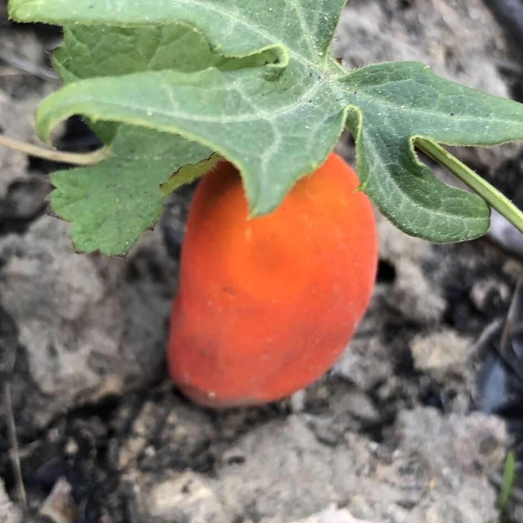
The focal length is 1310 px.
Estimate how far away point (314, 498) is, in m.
0.213
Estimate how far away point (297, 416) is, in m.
0.227
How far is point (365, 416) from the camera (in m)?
0.234
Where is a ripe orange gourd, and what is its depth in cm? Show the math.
Location: (269, 287)
Edges: (197, 400), (347, 165)
Apparent span = √((347 − 197)² + (400 − 165)²) = 279 px
Real span ≈ 4.0 cm
Depth = focal length × real span ÷ apparent span = 1310 × 4.0 ÷ 279 = 18.8 cm
